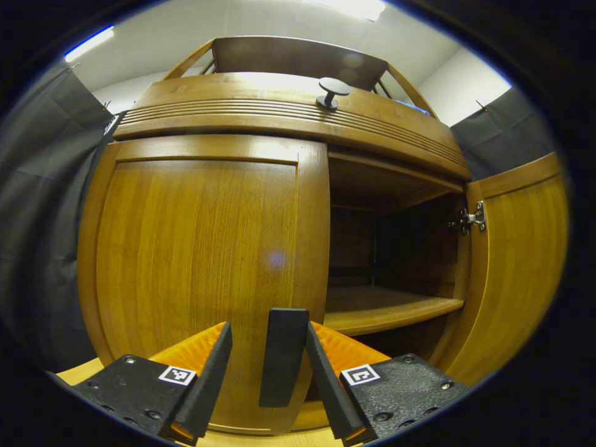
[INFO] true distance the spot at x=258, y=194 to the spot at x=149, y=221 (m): 0.12
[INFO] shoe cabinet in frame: yep
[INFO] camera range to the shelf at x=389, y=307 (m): 0.25
